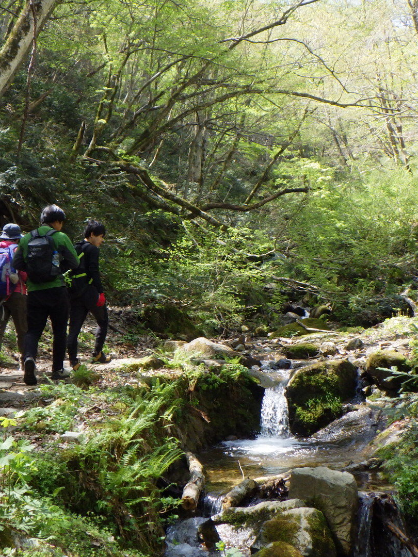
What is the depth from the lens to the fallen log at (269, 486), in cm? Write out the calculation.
Opposite edges: (252, 479), (288, 479)
Actual size across the line of sight ≈ 37.3 cm
Apparent size = 288 - 252 = 36 px
Focal length ≈ 560 px
Distance = focal length * actual size / apparent size = 560 * 37.3 / 36 = 580.2 cm
